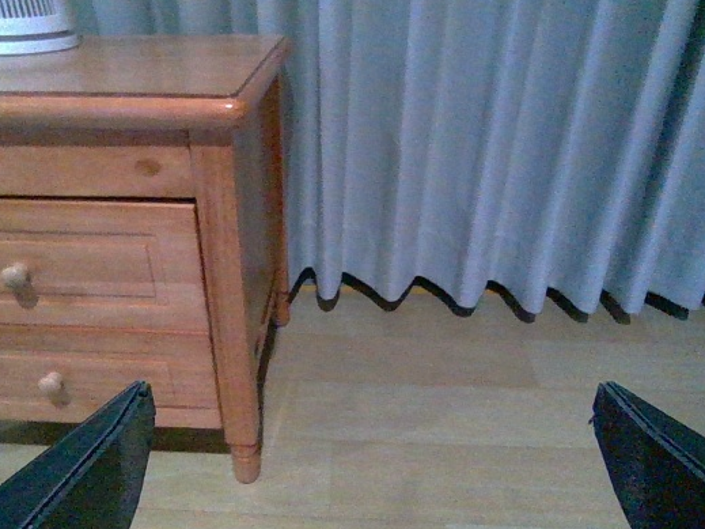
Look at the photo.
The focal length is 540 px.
**Pixel <200, 139> and pixel <603, 284>: how much farther off is the second one? Measure in cm. Tell me briefly.**
by 63.6 cm

**Along the camera's depth axis, how much farther is pixel <387, 388> than pixel <640, 446>? Measure in cm. Tell me briefly.**
Close to 79.8 cm.

**Of pixel <190, 163> and pixel <643, 86>, which lies nearer to the camera? Tell me briefly.**
It looks like pixel <190, 163> is nearer.

**Please report the distance between the lens and pixel <482, 287>. Measure in cm. Tell me briefly.**
105.3 cm.

**How far does pixel <640, 446> sit from pixel <603, 284>? Measure in cm. Tell me briefly.**
Straight line: 111.5 cm.

**I need the actual distance from pixel <643, 86> to pixel <482, 287>, not the on-screen one. Measure in cm. Tell me briefly.**
42.3 cm

